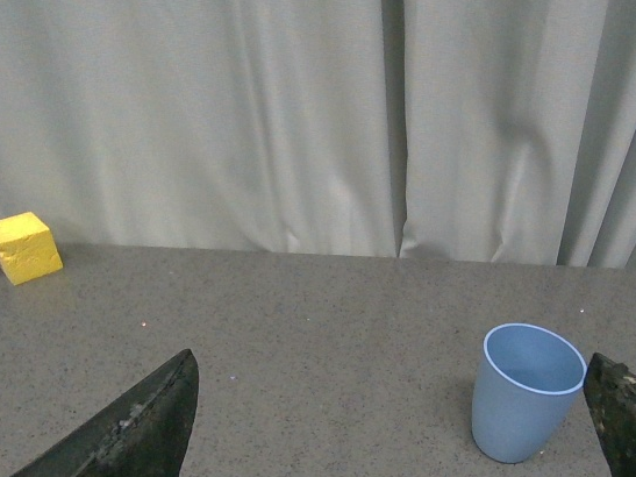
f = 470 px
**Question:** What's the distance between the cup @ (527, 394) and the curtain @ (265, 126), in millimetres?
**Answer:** About 426 millimetres.

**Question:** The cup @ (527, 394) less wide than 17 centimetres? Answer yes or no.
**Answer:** Yes.

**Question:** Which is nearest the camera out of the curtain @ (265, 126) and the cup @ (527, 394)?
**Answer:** The cup is closer to the camera.

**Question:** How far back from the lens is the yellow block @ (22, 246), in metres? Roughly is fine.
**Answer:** Its depth is about 0.55 metres.

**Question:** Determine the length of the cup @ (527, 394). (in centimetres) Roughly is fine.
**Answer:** It measures roughly 12 centimetres.

